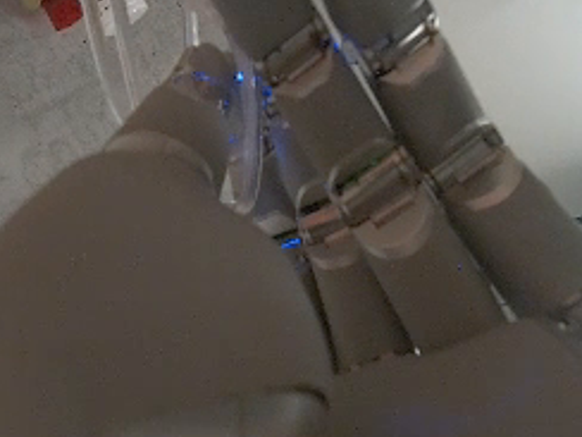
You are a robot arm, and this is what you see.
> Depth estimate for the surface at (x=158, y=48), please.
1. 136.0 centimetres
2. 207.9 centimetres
1
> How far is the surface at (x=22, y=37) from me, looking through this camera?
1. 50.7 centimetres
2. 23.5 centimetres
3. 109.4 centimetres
3
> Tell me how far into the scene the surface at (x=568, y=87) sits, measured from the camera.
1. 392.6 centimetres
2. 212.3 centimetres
2
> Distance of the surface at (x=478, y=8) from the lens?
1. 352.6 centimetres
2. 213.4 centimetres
2
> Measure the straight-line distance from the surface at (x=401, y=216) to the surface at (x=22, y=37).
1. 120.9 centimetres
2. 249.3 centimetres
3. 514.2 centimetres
1
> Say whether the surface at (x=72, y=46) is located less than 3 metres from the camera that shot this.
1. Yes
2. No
1
